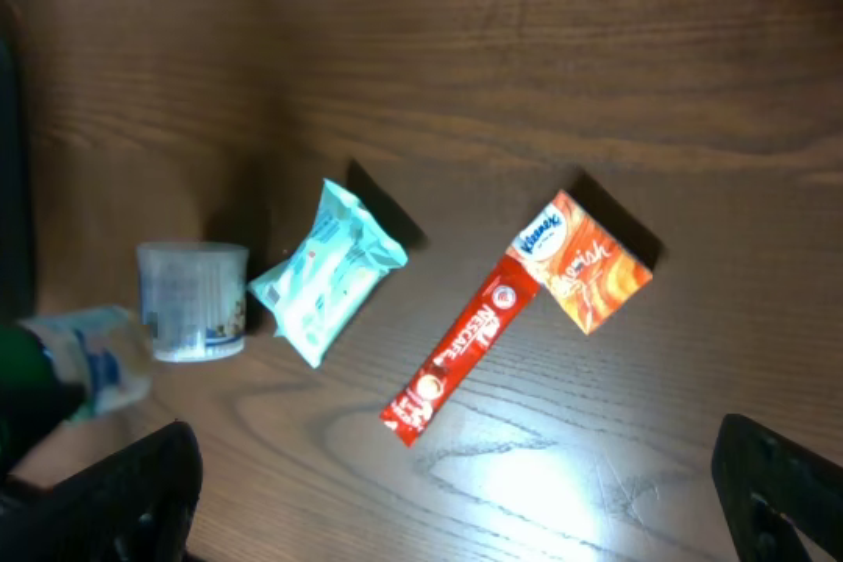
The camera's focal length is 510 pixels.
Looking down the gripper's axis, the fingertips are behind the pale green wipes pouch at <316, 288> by 10.2 inches.
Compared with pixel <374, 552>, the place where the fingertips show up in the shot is higher.
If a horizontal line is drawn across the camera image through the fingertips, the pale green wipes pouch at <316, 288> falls above it.
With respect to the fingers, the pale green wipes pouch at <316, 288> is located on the left.
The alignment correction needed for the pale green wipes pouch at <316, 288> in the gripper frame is 3.8 inches to the left and 3.4 inches down.
